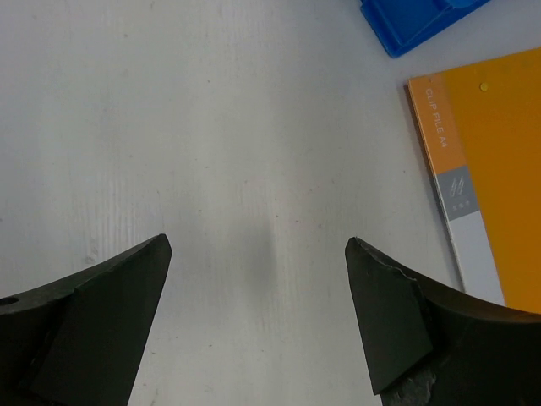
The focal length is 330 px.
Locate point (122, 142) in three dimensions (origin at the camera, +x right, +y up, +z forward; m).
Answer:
(-0.113, 0.050, 0.251)

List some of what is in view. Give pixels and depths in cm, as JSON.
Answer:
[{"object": "clip file", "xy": [498, 169], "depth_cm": 30.1}]

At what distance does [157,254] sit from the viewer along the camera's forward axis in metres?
0.14

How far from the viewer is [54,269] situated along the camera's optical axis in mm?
242

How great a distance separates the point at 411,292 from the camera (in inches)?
3.37

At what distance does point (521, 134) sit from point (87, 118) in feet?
1.24

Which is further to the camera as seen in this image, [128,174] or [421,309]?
[128,174]

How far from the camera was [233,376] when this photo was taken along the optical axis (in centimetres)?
26.5

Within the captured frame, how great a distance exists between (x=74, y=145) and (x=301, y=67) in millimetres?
190

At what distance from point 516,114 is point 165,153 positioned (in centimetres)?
31.9

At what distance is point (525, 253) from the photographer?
309 mm

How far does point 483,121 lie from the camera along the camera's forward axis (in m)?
0.30

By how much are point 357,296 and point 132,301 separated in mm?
85

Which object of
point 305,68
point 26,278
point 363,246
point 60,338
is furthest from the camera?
point 305,68

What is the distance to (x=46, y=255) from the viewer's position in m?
0.24

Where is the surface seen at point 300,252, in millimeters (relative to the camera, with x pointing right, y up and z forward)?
(25, -37, 276)

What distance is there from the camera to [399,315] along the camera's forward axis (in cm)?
9.0

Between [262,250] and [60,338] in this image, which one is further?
[262,250]
